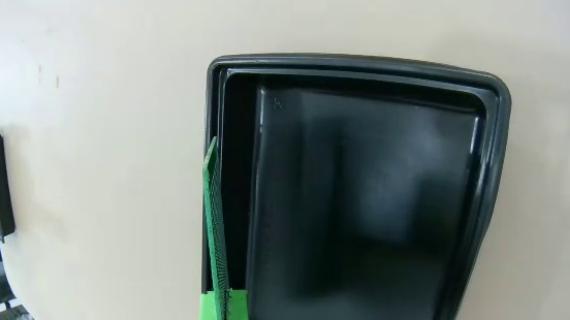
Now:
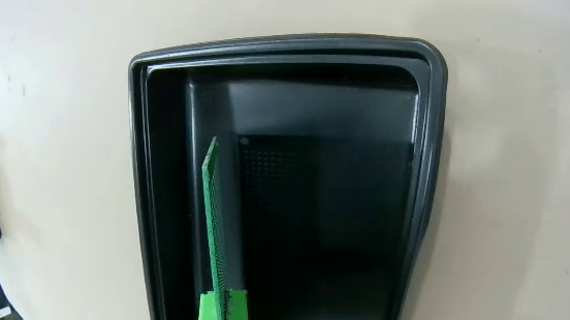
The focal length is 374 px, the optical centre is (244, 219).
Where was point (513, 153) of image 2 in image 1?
[550, 171]
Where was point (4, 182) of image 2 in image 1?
[25, 175]
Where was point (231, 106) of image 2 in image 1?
[301, 114]
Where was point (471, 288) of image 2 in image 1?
[509, 285]
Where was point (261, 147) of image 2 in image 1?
[329, 153]
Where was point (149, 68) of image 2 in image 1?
[229, 71]
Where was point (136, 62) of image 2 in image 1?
[218, 64]
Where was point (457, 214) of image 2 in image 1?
[502, 220]
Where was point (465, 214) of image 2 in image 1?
[508, 220]
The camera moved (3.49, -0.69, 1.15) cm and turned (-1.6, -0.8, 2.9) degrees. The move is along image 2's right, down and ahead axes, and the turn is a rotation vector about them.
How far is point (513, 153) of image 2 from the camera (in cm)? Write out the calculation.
Match in image 1: (550, 171)
Lens distortion: too large to triangulate
Depth by eye ≈ 10.3 cm
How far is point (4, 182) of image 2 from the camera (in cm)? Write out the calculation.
Match in image 1: (25, 175)
Lens distortion: too large to triangulate
Depth by eye ≈ 44.9 cm
